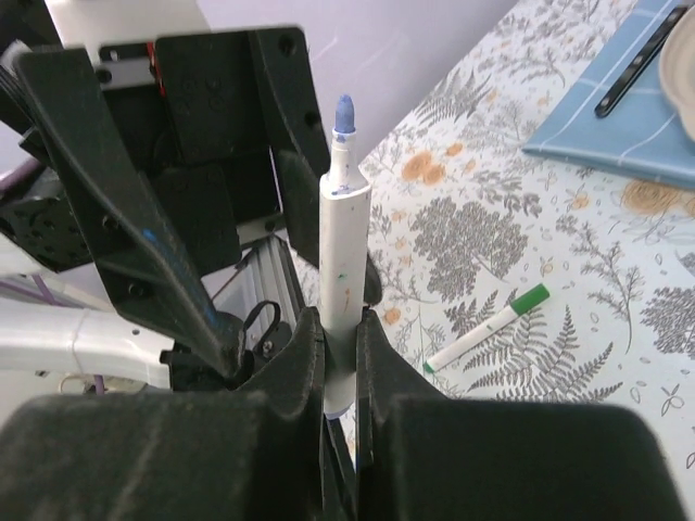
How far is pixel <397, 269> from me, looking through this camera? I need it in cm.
About 47.6 centimeters.
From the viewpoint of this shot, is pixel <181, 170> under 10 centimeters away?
No.
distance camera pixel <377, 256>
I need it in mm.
About 512 millimeters.
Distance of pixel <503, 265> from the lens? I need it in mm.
About 383 millimeters.
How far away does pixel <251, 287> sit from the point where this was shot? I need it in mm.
About 698 millimeters.
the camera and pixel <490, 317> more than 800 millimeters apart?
No.
